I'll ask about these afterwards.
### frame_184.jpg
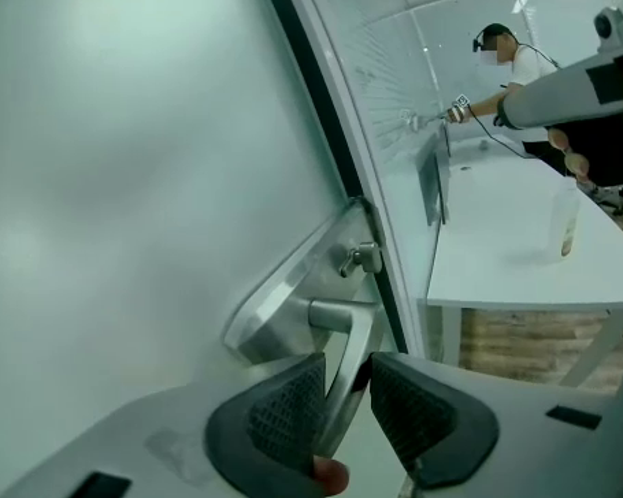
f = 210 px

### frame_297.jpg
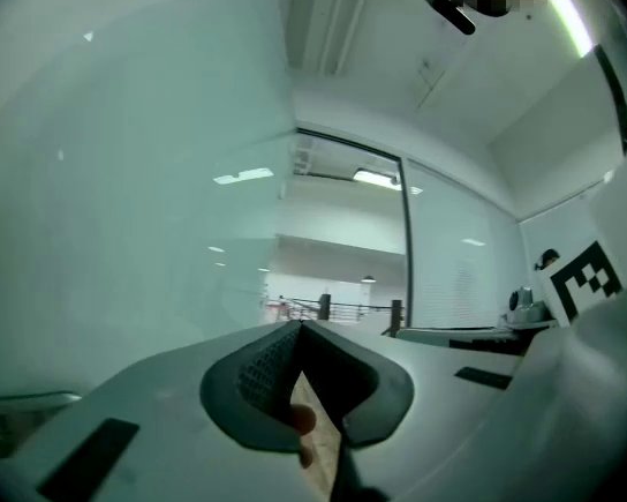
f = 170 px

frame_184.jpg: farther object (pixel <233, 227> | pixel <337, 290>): pixel <337, 290>
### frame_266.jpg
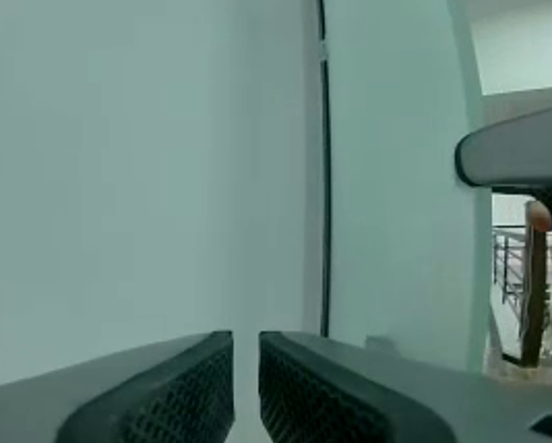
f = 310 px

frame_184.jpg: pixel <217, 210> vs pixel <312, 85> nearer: pixel <217, 210>
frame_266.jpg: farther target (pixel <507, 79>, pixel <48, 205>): pixel <507, 79>
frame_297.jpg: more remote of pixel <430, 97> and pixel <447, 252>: pixel <430, 97>
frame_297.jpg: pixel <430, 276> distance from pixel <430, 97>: 202 centimeters
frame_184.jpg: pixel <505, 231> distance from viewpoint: 44 centimeters
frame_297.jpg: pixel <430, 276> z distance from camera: 108 centimeters
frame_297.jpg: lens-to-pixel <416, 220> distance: 114 centimeters
